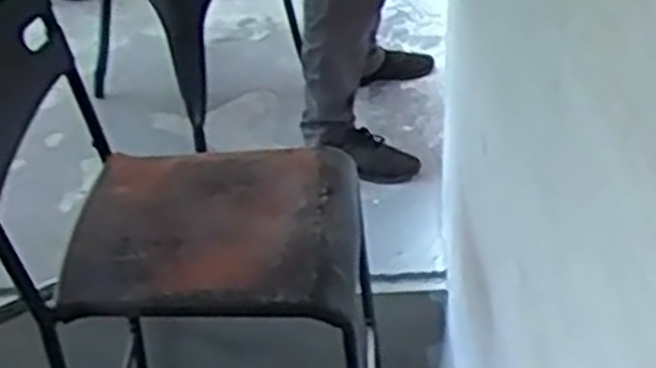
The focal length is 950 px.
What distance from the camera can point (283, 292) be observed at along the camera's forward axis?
1.259 meters

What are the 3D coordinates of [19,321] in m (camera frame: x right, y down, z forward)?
(-0.542, 0.242, 1.705)

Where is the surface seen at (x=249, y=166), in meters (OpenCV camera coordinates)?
(-0.119, -0.026, 1.448)

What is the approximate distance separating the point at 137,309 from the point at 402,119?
1043 mm

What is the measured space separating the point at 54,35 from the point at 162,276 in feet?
1.371

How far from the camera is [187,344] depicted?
6.501 feet

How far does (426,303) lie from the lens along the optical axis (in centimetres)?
180.2

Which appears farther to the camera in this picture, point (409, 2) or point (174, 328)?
point (409, 2)

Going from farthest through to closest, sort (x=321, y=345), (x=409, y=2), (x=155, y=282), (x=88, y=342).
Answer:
(x=409, y=2)
(x=321, y=345)
(x=88, y=342)
(x=155, y=282)

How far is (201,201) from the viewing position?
1406mm

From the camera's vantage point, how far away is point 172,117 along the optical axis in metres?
2.285

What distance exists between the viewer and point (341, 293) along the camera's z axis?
4.003 ft

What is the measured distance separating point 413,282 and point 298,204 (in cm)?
50.7

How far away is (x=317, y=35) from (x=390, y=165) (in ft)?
1.040

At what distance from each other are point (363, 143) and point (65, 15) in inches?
45.42

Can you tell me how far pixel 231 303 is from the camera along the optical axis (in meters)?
1.266

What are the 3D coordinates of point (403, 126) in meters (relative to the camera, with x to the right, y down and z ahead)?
(0.173, -0.132, 2.152)

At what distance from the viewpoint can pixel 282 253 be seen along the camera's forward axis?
133.7 cm

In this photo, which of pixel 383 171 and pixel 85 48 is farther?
pixel 85 48

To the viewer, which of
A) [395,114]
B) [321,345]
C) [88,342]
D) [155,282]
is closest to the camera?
[155,282]

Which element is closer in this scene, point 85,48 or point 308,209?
point 308,209

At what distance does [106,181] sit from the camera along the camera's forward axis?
57.44 inches

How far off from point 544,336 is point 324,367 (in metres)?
1.030
